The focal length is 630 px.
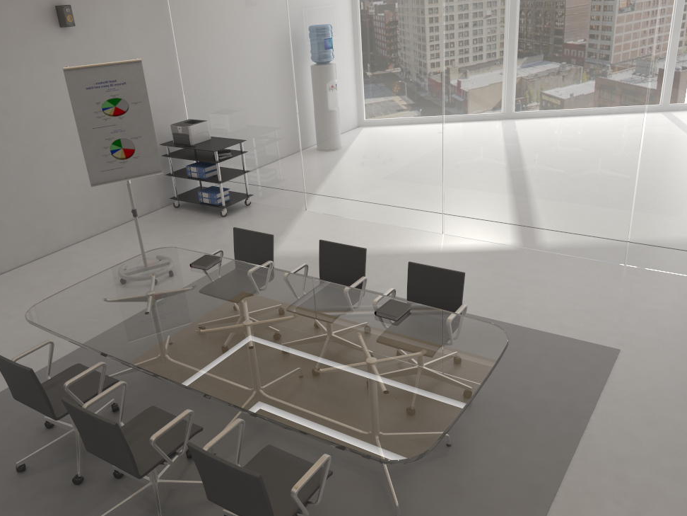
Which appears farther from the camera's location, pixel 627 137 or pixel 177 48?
pixel 177 48

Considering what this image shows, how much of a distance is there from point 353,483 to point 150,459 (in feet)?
3.73

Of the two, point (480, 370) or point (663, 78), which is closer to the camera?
point (480, 370)

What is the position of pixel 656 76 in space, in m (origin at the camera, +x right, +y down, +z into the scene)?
(2.59, -1.50, 5.18)

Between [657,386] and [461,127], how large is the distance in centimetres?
316

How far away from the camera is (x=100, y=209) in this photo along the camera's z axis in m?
7.55

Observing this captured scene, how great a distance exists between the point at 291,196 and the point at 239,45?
1892 mm

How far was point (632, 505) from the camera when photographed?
3319 mm

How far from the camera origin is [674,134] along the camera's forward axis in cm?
527

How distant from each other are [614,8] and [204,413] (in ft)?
14.9

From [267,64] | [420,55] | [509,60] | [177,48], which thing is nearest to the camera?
[509,60]

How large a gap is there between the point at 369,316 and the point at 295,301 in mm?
543

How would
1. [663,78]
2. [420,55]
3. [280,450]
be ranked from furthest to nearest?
[420,55]
[663,78]
[280,450]

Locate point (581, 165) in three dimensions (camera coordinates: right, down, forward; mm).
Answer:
(2202, -850, 5792)

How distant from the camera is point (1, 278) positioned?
6.57 metres

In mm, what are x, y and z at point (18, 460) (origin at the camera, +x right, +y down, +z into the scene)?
(-2048, 1275, 3960)

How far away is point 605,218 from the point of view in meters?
5.85

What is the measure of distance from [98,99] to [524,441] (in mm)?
4488

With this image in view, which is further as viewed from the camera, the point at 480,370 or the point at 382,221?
the point at 382,221

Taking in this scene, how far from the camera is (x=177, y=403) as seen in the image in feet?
14.4

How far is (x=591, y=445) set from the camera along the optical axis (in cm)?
375

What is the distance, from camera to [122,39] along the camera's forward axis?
741 centimetres

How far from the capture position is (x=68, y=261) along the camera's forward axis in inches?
271
